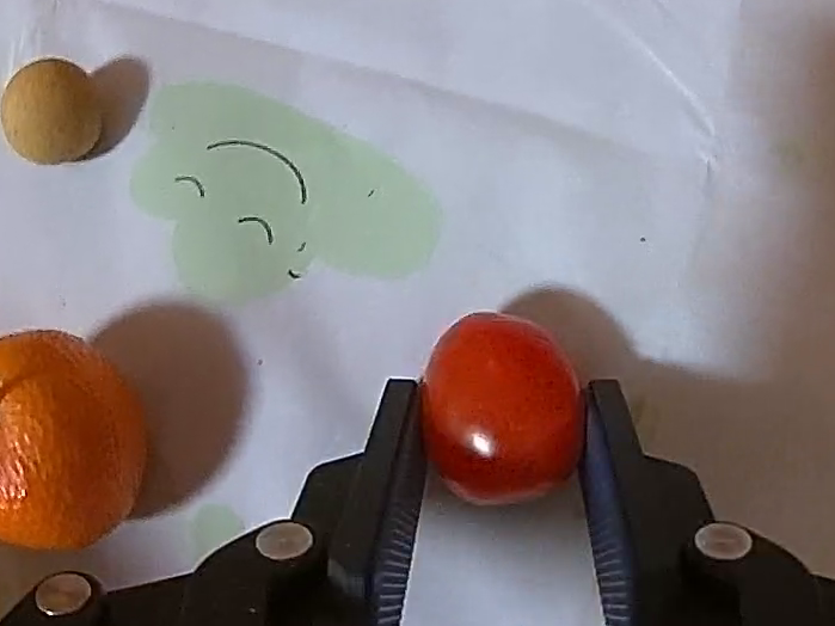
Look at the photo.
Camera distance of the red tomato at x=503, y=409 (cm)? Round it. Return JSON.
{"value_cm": 11}
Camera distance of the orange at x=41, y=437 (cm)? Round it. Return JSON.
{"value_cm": 9}
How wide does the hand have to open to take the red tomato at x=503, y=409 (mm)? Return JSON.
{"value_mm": 25}
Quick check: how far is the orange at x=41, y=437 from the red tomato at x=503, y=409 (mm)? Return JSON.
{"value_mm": 74}
